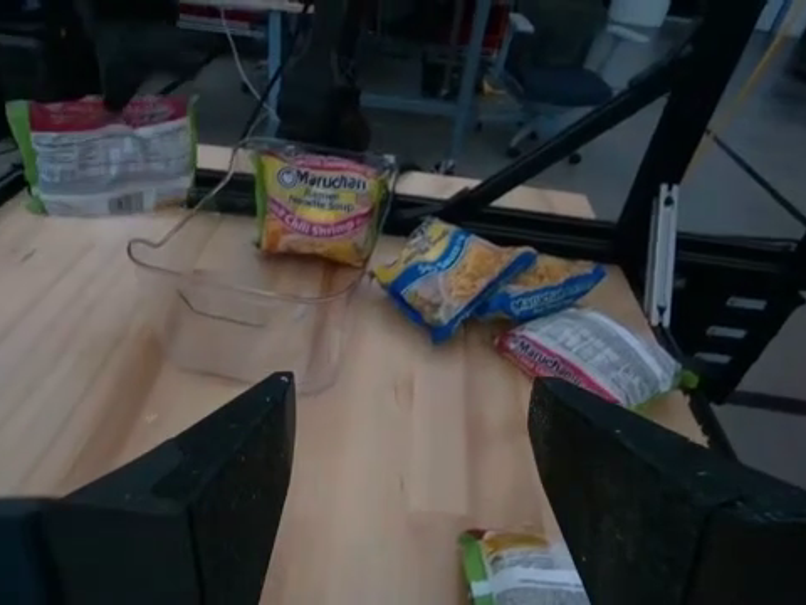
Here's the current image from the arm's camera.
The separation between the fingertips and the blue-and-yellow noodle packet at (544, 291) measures 43.6 cm.
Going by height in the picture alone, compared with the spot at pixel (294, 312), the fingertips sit lower.
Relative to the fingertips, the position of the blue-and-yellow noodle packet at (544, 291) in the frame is higher.
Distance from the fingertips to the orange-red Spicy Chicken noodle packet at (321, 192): 43.5 cm.
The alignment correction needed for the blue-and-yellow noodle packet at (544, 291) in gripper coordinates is 15.3 cm right and 10.6 cm down.
